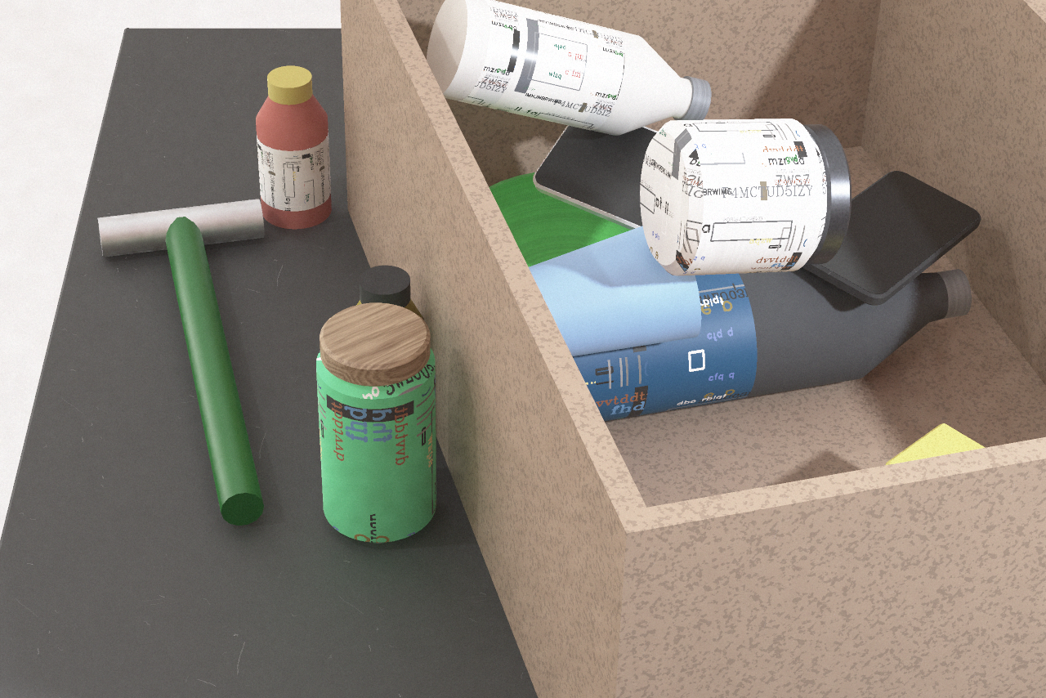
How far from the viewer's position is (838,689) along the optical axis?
3.259ft

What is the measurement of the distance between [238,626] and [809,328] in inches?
15.19

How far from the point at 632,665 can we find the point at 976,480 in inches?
6.88

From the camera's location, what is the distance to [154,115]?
5.180 feet

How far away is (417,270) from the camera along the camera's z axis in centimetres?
126.0

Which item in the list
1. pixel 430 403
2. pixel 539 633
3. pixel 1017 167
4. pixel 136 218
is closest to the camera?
pixel 539 633

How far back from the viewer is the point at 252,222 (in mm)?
1433

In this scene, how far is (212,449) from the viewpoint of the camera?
1.24m

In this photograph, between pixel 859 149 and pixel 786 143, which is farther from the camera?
pixel 859 149

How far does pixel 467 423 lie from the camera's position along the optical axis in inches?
46.64

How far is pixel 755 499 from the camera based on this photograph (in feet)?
2.99

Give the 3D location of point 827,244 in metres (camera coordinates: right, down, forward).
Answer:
(0.167, -0.057, 1.147)

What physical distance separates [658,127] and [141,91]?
40.6 centimetres

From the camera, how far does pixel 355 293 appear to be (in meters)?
1.40

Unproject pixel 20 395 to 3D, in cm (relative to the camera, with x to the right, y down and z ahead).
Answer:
(-61.7, 5.7, 257.6)

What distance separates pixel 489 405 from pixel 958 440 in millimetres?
272

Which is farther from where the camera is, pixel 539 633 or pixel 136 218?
pixel 136 218
